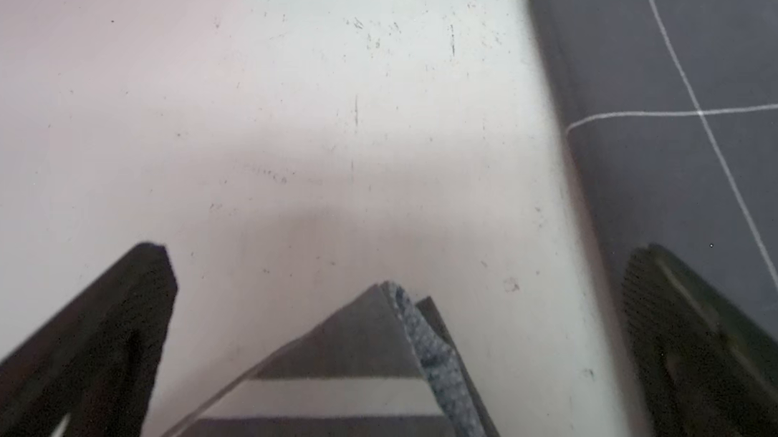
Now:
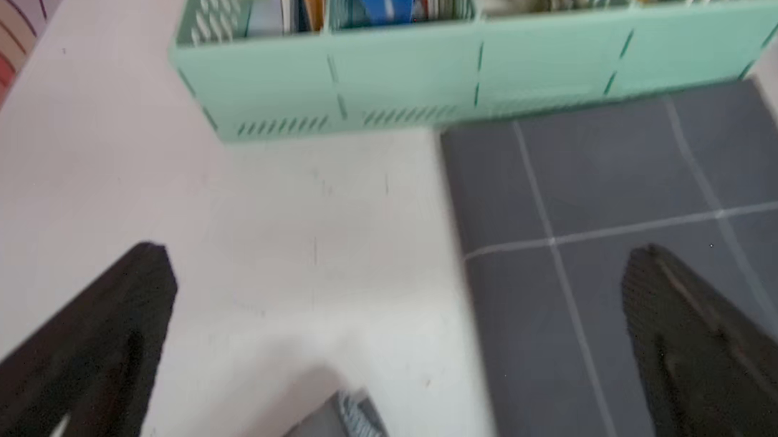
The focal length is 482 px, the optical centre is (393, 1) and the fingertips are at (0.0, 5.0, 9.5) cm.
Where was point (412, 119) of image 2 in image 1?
out of view
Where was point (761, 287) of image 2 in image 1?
out of view
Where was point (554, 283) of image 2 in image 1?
[708, 163]
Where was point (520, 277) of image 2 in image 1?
[654, 155]
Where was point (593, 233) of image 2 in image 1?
[762, 107]
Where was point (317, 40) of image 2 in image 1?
out of view
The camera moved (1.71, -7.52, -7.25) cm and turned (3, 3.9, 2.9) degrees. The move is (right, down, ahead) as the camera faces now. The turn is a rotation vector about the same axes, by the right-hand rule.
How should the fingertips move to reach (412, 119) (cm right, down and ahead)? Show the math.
Same point in image 1: out of view, so can't triangulate
Depth by eye: about 30.1 cm
Right of the camera: about 1.2 cm
Down from the camera: about 6.9 cm
From the fingertips = (right, down, depth) - fingertips = (1.2, 6.9, 30.1) - (0.0, 5.0, 9.5) = (1.2, 1.9, 20.6) cm
Between the fingers? no
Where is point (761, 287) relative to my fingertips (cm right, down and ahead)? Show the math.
Same point in image 1: out of view, so can't triangulate
Depth by eye: about 22.8 cm
Right of the camera: about 17.4 cm
Down from the camera: about 12.8 cm
From the fingertips = (right, down, depth) - fingertips = (17.4, 12.8, 22.8) - (0.0, 5.0, 9.5) = (17.4, 7.8, 13.3) cm
Between the fingers? no
